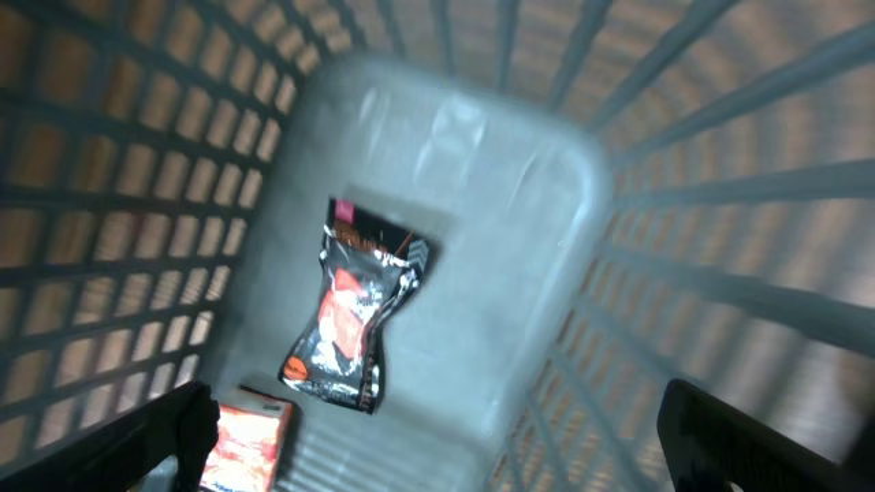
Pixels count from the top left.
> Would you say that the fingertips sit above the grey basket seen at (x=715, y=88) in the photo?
no
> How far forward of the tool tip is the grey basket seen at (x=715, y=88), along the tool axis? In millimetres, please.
101
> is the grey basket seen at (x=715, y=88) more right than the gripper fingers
yes
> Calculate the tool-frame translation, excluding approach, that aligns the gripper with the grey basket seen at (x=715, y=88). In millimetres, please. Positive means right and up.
(103, 53)
